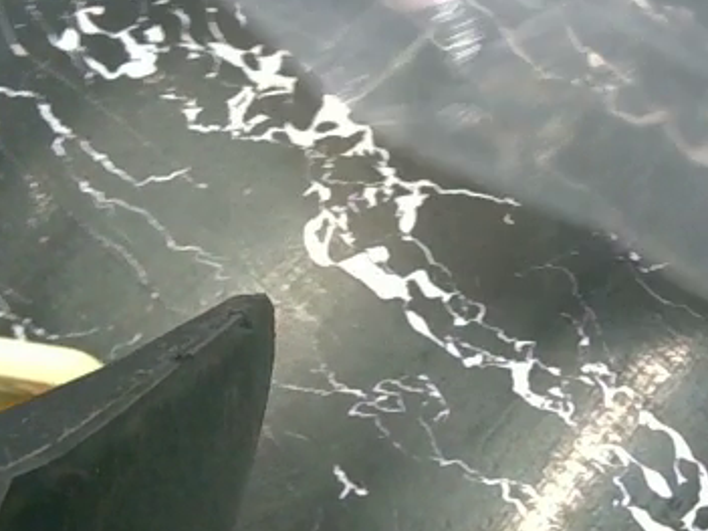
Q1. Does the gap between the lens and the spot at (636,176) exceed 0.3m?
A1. Yes.

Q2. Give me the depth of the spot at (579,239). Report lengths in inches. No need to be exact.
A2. About 15in.

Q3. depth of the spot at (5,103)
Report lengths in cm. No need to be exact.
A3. About 38cm.

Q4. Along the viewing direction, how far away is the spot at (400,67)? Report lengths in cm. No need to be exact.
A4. About 38cm.

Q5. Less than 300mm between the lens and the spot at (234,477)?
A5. Yes.

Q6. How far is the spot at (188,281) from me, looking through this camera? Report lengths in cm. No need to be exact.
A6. About 37cm.

